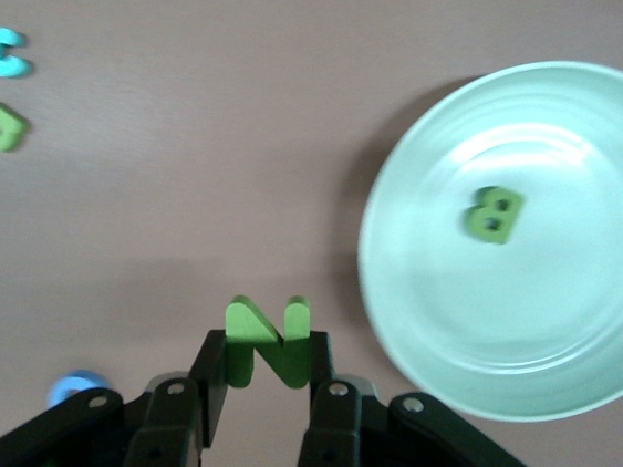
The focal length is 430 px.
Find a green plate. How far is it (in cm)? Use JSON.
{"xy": [520, 329], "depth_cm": 25.6}
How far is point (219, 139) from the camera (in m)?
0.242
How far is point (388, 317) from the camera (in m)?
0.238
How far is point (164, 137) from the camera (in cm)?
24.1
